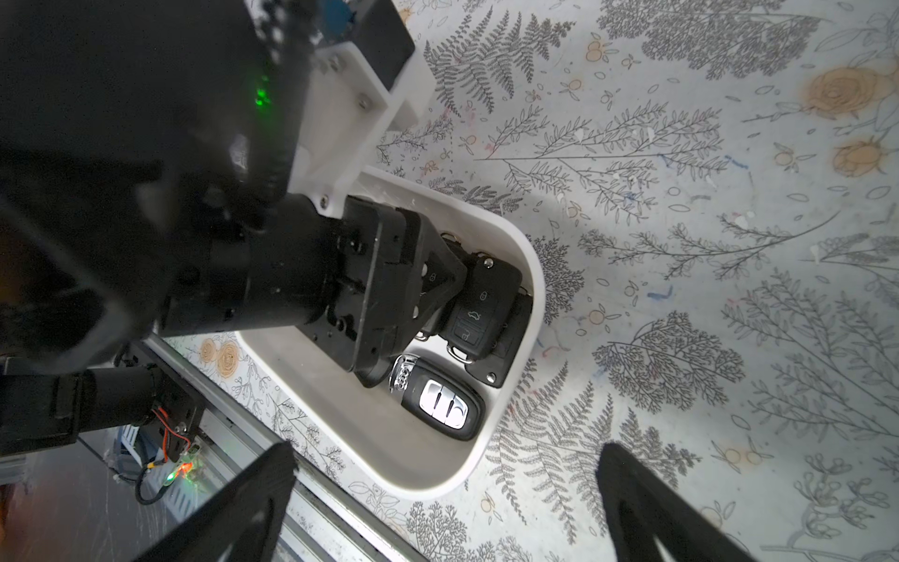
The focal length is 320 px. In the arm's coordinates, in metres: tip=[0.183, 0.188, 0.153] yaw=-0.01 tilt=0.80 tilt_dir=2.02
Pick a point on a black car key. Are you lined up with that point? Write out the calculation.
Black car key: at (479, 307)
Going straight down, the gripper lands at: (529, 407)
Error right in the picture ~ -0.024 m
Error up in the picture ~ 0.061 m
Picture right, in the arm's axes = (cos(yaw), sin(yaw)) = (cos(-0.01), sin(-0.01)) = (1.000, -0.010)
Picture up, in the arm's axes = (-sin(yaw), cos(yaw)) = (0.010, 1.000)
Move = error right * picture right + error up * picture up = -0.024 * (1.000, -0.010) + 0.061 * (0.010, 1.000) = (-0.023, 0.061) m
Goal = tip + move = (0.183, 0.188) + (-0.023, 0.061) = (0.160, 0.249) m
Length of the move = sqrt((-0.023)**2 + 0.061**2) = 0.065 m
Lined up (within 0.02 m)? 0.065 >= 0.02, so no
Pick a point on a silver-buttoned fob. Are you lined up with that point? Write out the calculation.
Silver-buttoned fob: at (445, 409)
Going straight down, the gripper lands at: (529, 407)
Error right in the picture ~ -0.057 m
Error up in the picture ~ -0.003 m
Picture right, in the arm's axes = (cos(yaw), sin(yaw)) = (cos(-0.01), sin(-0.01)) = (1.000, -0.010)
Picture up, in the arm's axes = (-sin(yaw), cos(yaw)) = (0.010, 1.000)
Move = error right * picture right + error up * picture up = -0.057 * (1.000, -0.010) + (-0.003) * (0.010, 1.000) = (-0.057, -0.002) m
Goal = tip + move = (0.183, 0.188) + (-0.057, -0.002) = (0.126, 0.186) m
Length of the move = sqrt((-0.057)**2 + (-0.002)**2) = 0.057 m
Lined up (within 0.02 m)? 0.057 >= 0.02, so no
